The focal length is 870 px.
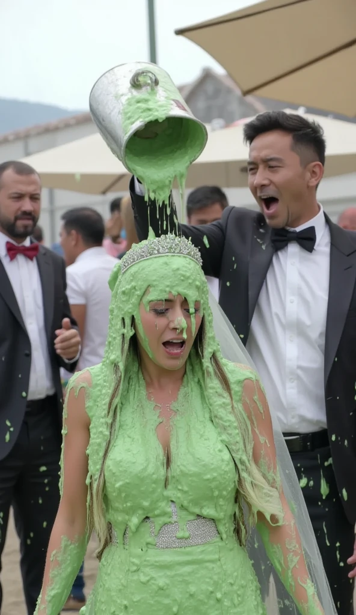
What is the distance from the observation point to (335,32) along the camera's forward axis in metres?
4.75

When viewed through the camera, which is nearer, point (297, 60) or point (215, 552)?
point (215, 552)

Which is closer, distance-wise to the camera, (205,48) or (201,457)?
(201,457)

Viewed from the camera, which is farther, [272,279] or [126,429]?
[272,279]

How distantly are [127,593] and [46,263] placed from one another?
2.67 metres

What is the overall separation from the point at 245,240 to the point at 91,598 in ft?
5.38

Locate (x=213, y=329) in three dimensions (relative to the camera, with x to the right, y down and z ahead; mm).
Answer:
(106, 66, 2607)

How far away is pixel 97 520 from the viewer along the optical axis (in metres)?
2.43

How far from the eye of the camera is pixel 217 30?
467cm

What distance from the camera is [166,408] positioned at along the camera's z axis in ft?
8.20

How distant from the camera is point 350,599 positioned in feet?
11.3

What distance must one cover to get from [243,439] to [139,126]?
933 mm

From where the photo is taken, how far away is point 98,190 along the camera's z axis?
9.32m

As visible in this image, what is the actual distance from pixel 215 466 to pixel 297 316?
1.16m

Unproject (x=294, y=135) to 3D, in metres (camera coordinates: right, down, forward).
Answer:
(0.47, -0.70, 3.51)

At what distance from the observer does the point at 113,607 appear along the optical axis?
7.76 ft

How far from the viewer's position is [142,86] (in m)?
2.52

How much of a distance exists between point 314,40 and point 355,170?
11.2 ft

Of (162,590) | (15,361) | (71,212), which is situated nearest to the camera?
(162,590)

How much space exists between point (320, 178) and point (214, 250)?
539 mm

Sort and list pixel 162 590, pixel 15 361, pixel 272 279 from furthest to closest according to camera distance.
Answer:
pixel 15 361
pixel 272 279
pixel 162 590

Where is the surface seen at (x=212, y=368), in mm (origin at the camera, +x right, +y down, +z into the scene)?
(101, 178, 2537)

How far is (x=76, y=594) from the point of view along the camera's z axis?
5289mm
